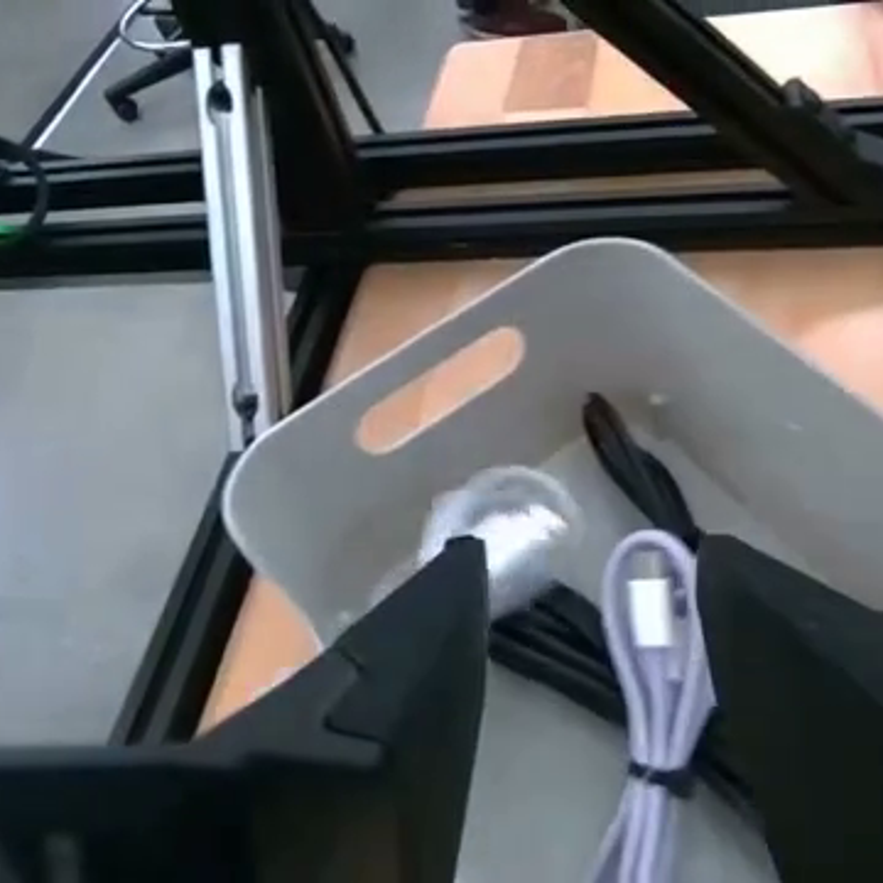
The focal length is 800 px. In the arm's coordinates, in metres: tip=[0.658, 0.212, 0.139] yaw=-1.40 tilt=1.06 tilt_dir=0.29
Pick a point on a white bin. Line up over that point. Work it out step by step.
White bin: pixel (825, 467)
Spot straight below the gripper: (666, 808)
Offset right in the picture ≈ 0.049 m
Offset up in the picture ≈ 0.068 m
Picture right, in the arm's axes = (cos(yaw), sin(yaw)) = (cos(-1.40), sin(-1.40)) = (0.170, -0.985)
Picture up, in the arm's axes = (-sin(yaw), cos(yaw)) = (0.985, 0.170)
Move = offset right · picture right + offset up · picture up = 0.049 · (0.170, -0.985) + 0.068 · (0.985, 0.170) = (0.075, -0.037) m
New position = tip + move = (0.658, 0.212) + (0.075, -0.037) = (0.733, 0.175) m
Length of the move = √(0.075² + (-0.037)²) = 0.084 m
Already lined up (within 0.02 m)? 0.084 ≥ 0.02, so no
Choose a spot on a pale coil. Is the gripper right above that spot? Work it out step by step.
Pale coil: pixel (504, 521)
Spot straight below the gripper: (666, 808)
Offset right in the picture ≈ -0.038 m
Offset up in the picture ≈ 0.078 m
Picture right, in the arm's axes = (cos(yaw), sin(yaw)) = (cos(-1.40), sin(-1.40)) = (0.170, -0.985)
Picture up, in the arm's axes = (-sin(yaw), cos(yaw)) = (0.985, 0.170)
Move = offset right · picture right + offset up · picture up = -0.038 · (0.170, -0.985) + 0.078 · (0.985, 0.170) = (0.070, 0.051) m
New position = tip + move = (0.658, 0.212) + (0.070, 0.051) = (0.728, 0.263) m
Length of the move = √(0.070² + 0.051²) = 0.087 m
Lined up (within 0.02 m)? 0.087 ≥ 0.02, so no
